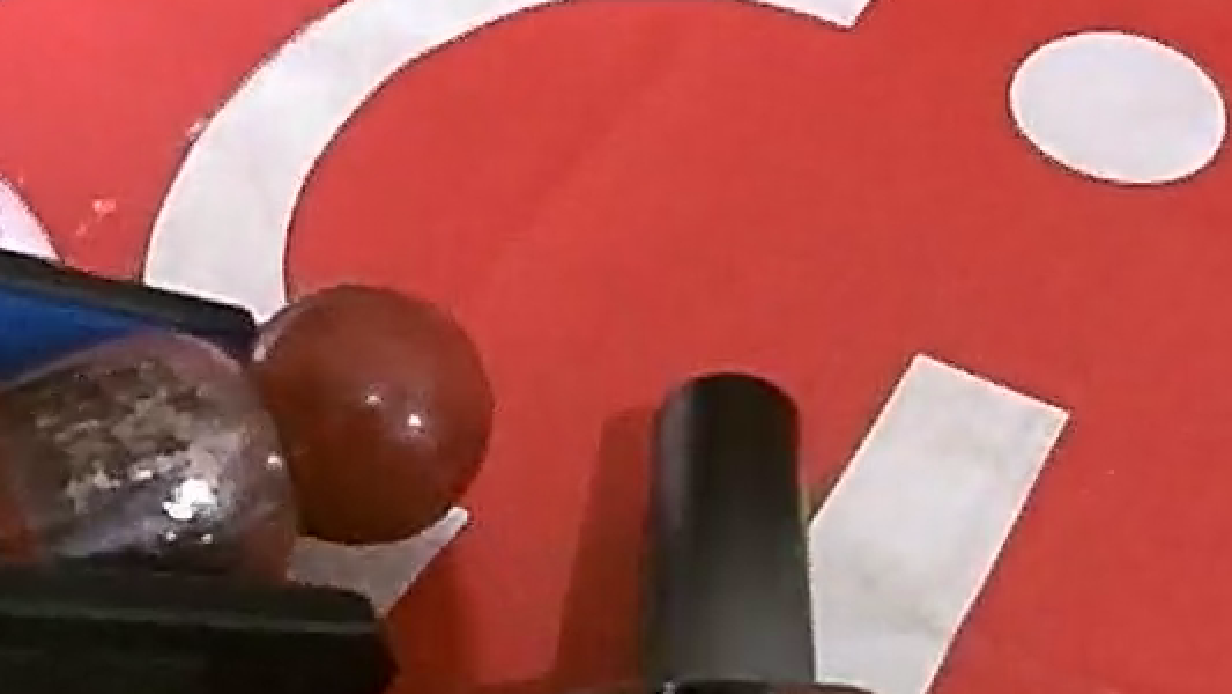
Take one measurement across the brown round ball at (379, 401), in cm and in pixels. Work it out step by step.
Real span ≈ 2.5 cm
Opposite edges: (342, 284), (420, 529)
Span in the image = √((420 - 342)² + (529 - 284)²) = 257 px
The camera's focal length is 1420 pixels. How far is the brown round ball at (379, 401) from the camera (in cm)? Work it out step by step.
Depth = focal length · real span / span in the image = 1420 · 2.5 / 257 = 13.8 cm
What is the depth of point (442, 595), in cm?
15.4
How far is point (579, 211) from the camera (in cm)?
18.9
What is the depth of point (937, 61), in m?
0.206
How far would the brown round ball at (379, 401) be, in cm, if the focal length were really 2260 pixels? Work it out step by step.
Depth = focal length · real span / span in the image = 2260 · 2.5 / 257 = 22.0 cm
